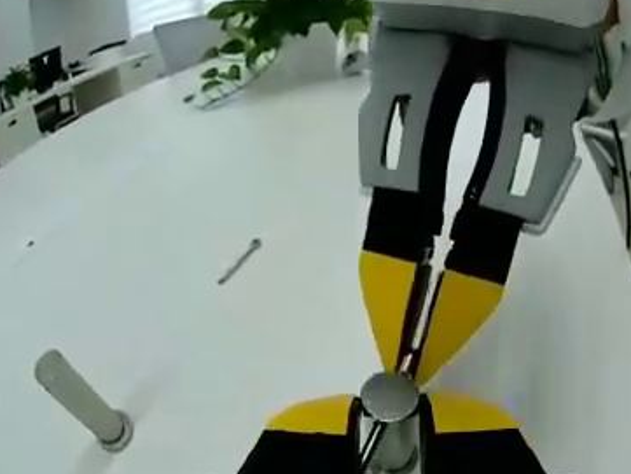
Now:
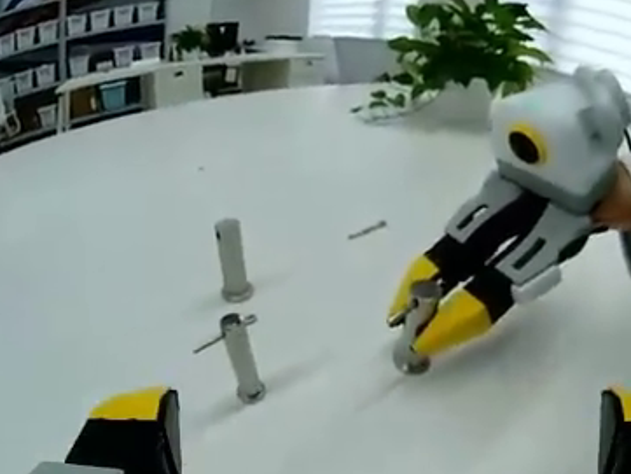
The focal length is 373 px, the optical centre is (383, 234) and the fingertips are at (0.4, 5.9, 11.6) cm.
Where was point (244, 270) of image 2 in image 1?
[104, 404]
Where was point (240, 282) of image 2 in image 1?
[109, 422]
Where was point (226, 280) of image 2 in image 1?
[91, 427]
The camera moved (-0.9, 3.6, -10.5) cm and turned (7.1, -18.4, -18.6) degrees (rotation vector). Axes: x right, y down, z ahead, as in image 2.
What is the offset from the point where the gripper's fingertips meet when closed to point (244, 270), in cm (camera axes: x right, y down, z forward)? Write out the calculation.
Same point in image 1: (104, 404)
Lens distortion: too large to triangulate
Estimated depth ≈ 27.5 cm
Right of the camera ≈ -10.9 cm
Down from the camera ≈ 2.8 cm
Offset = (right, down, depth) - fingertips = (-10.9, 2.8, 27.5) - (0.4, 5.9, 11.6) = (-11.3, -3.1, 15.9) cm
Would the fingertips close on that exact spot? no
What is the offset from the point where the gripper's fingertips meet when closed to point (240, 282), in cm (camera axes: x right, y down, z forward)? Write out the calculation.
Same point in image 1: (109, 422)
Lens distortion: too large to triangulate
Estimated depth ≈ 27.3 cm
Right of the camera ≈ -11.2 cm
Down from the camera ≈ 3.7 cm
Offset = (right, down, depth) - fingertips = (-11.2, 3.7, 27.3) - (0.4, 5.9, 11.6) = (-11.6, -2.2, 15.7) cm
Would the fingertips close on that exact spot? no
